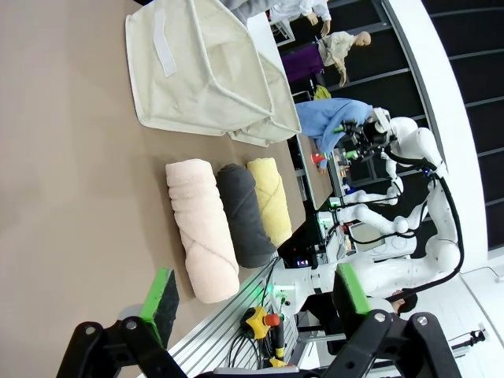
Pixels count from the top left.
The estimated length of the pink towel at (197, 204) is 212 millimeters.
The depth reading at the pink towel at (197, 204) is 403 millimeters.
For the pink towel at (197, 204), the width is 72 millimeters.
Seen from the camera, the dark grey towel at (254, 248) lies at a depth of 539 millimeters.
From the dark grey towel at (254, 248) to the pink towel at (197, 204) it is 183 millimeters.
